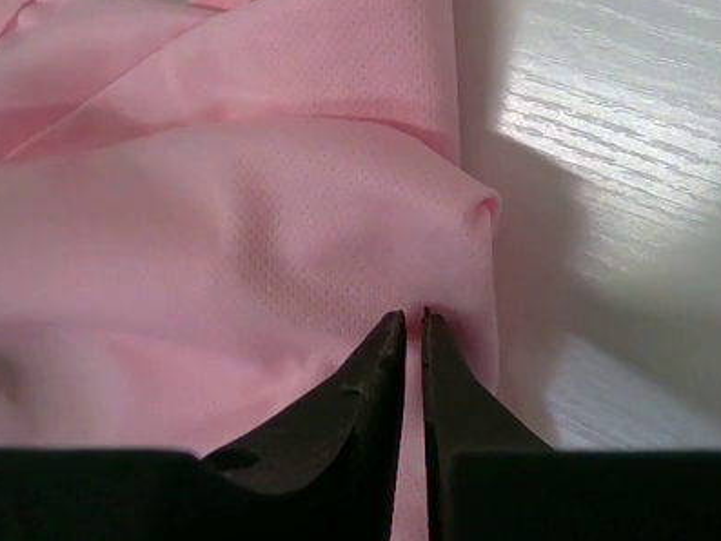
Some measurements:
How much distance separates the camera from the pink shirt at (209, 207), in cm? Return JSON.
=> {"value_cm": 17.0}
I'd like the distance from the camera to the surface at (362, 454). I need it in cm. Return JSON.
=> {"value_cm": 7.9}
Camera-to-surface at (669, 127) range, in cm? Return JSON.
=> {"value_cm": 13.0}
